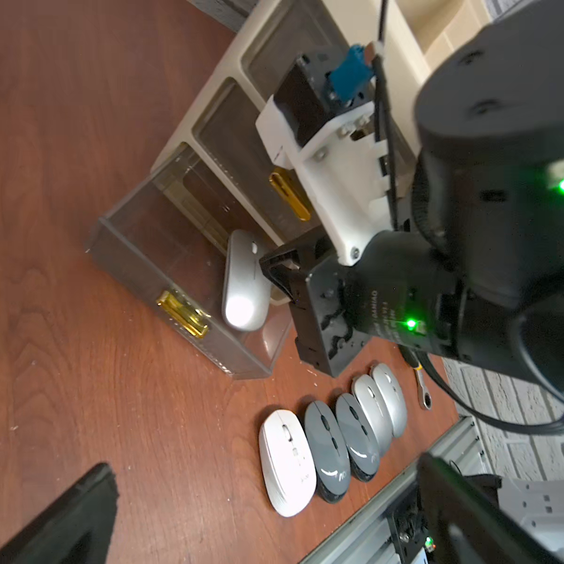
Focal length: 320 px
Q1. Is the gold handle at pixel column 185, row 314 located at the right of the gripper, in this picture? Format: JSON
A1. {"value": false}

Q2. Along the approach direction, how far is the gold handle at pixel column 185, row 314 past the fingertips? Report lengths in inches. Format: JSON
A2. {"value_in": 6}

